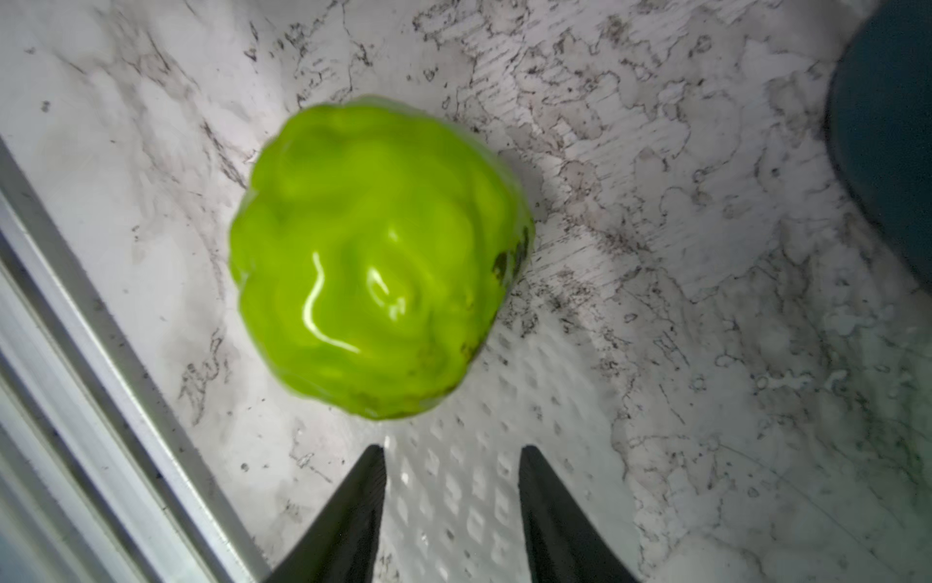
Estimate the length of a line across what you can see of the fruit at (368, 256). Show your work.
Actual size ≈ 6.4 cm
Endpoints: (240, 203), (499, 310)
Size in pixels = √((499 - 240)² + (310 - 203)²) = 280 px
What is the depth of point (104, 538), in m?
0.148
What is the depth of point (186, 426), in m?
0.139
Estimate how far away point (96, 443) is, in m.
0.141
